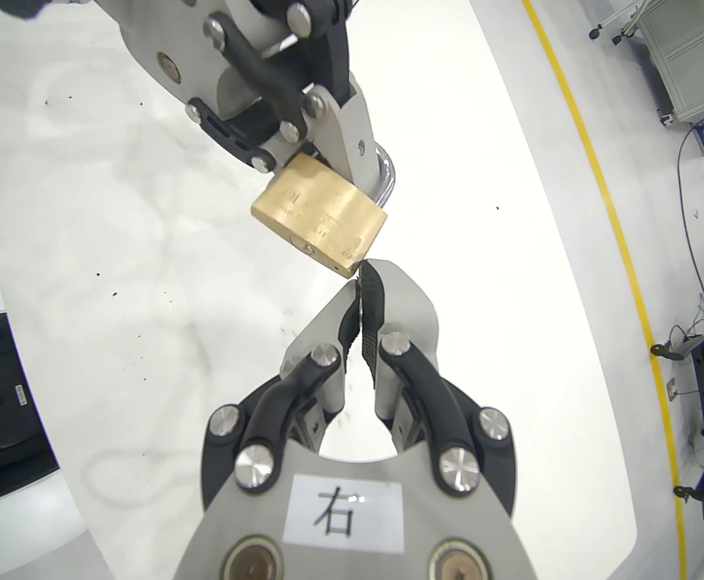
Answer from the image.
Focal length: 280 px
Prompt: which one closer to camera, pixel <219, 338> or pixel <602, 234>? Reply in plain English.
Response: Pixel <219, 338>, by the look of it.

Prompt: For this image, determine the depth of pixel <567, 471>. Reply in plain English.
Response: About 0.346 m.

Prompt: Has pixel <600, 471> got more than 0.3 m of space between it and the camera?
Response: yes

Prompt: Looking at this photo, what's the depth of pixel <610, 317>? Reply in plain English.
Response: Roughly 1.457 m from the viewpoint.

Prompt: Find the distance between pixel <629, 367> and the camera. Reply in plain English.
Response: 1.468 m, roughly.

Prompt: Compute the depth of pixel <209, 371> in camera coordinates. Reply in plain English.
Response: I'd say 0.244 m.

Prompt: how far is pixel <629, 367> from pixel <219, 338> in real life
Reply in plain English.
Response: Close to 2.110 m.

